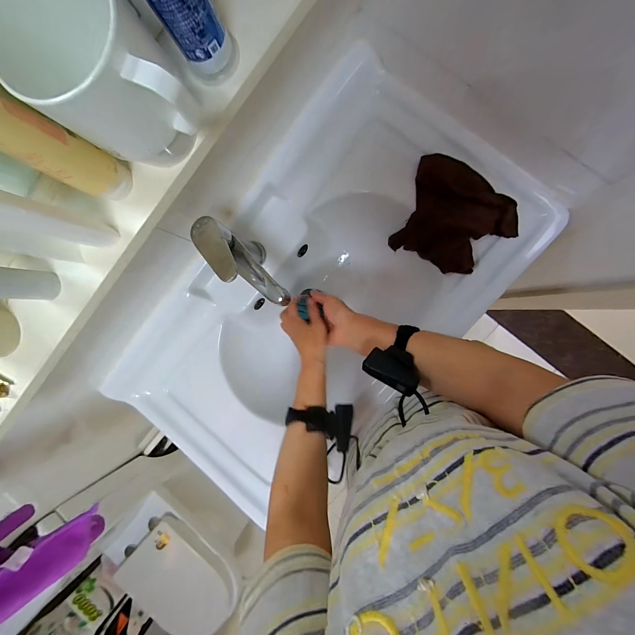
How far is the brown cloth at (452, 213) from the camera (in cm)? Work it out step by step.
Opposite edges: (415, 187), (518, 235)
Actual span ≈ 21.3 cm
Span in pixels = √((518 - 415)² + (235 - 187)²) = 114 px
Focal length ≈ 280 px
Distance from the camera = focal length · actual span / span in pixels = 280 · 21.3 / 114 = 52.3 cm
